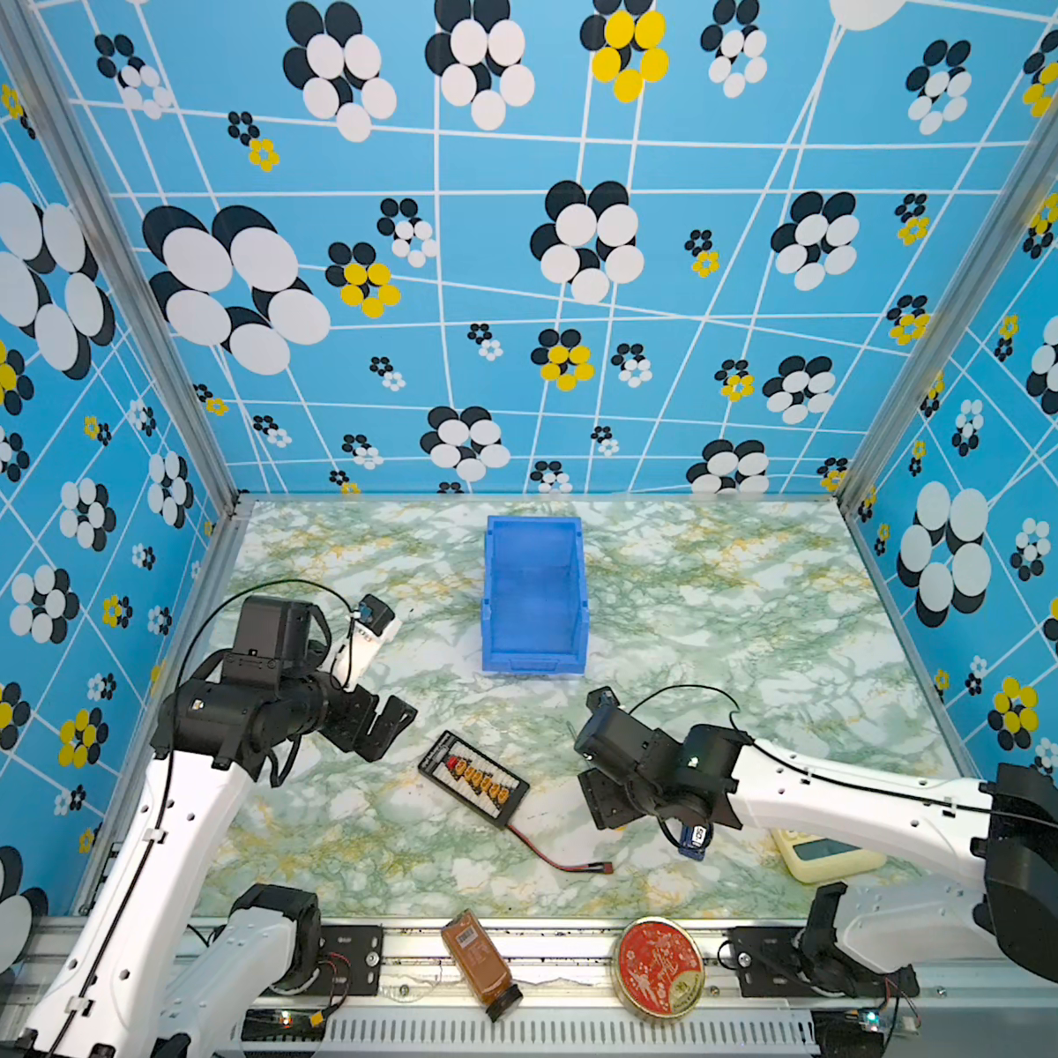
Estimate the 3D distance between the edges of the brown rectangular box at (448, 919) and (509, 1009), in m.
0.108
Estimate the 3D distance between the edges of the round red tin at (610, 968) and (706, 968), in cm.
10.6
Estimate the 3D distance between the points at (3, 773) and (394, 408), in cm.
72.7
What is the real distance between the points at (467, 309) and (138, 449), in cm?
54.8
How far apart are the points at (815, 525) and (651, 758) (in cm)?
74.8
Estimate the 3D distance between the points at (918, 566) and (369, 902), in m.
0.970
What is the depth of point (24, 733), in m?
0.755
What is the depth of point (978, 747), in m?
0.934
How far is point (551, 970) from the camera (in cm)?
76.4
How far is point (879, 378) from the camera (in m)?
1.058
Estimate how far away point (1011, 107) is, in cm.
77.2
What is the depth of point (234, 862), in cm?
82.7
